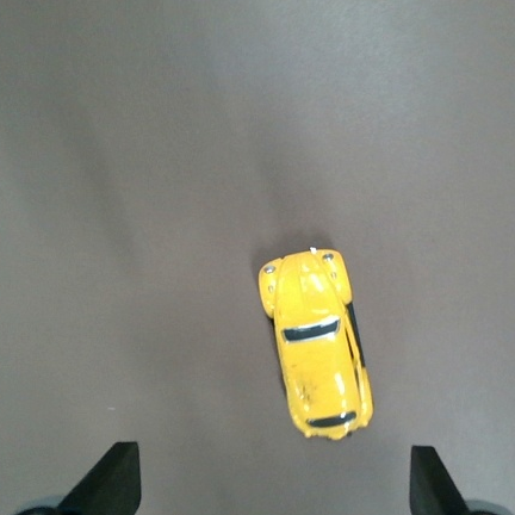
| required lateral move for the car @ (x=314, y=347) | right |
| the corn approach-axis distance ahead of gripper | can't see any corn |
